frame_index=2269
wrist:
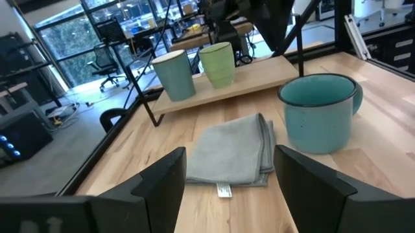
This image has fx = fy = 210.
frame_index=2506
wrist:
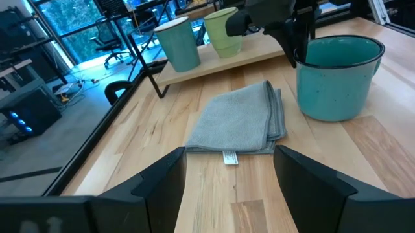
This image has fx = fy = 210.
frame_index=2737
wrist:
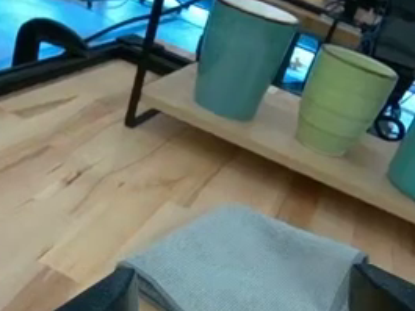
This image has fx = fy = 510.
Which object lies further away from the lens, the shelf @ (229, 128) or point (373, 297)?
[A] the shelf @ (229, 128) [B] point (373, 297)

A

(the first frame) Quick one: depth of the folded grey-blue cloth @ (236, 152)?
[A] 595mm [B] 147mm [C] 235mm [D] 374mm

D

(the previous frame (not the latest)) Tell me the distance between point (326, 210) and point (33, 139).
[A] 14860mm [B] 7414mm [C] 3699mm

C

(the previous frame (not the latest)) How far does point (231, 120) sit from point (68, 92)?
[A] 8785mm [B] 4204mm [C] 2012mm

B

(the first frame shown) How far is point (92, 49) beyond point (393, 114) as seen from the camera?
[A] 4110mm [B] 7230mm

A

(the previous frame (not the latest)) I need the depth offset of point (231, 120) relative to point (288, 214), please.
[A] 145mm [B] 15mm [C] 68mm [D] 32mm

A

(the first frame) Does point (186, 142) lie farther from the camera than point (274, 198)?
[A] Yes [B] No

A

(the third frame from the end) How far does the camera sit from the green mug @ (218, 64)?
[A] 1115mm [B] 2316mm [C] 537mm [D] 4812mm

C

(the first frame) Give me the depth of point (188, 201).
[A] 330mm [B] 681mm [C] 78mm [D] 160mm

A

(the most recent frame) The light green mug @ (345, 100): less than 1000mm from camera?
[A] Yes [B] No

A

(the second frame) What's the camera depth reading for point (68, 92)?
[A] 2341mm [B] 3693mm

B

